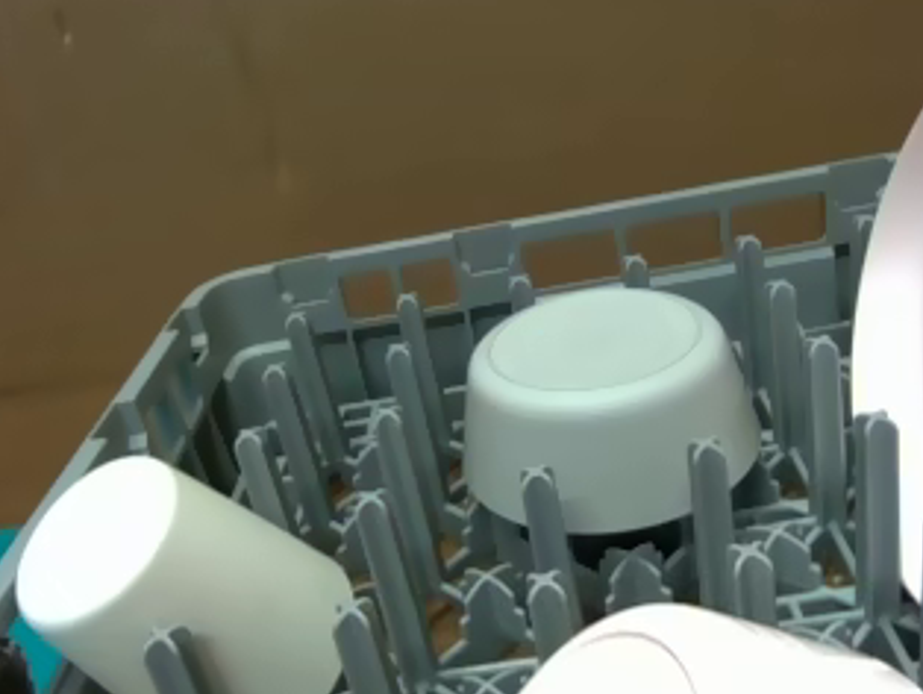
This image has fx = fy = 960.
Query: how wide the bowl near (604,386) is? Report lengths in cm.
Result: roughly 10.4 cm
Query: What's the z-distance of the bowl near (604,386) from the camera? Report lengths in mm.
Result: roughly 320 mm
